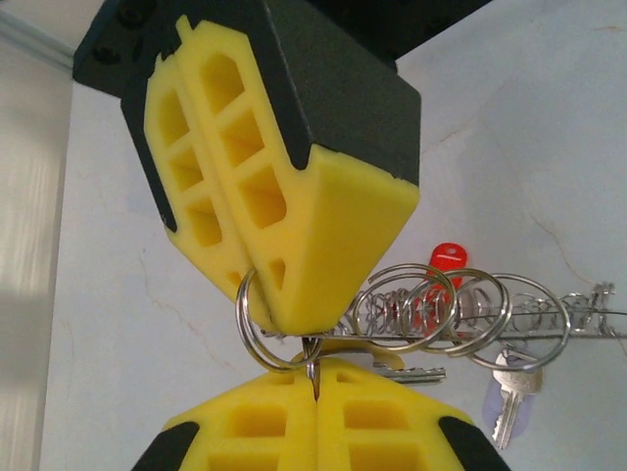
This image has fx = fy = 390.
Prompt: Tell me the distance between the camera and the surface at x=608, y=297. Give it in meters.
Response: 0.198

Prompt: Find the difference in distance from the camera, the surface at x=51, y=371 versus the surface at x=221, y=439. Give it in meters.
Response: 0.461

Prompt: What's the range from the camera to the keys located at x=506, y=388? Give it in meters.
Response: 0.215

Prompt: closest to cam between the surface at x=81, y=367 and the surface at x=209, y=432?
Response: surface at x=209, y=432

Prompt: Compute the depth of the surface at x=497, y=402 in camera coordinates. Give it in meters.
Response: 0.216

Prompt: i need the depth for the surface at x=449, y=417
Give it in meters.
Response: 0.063

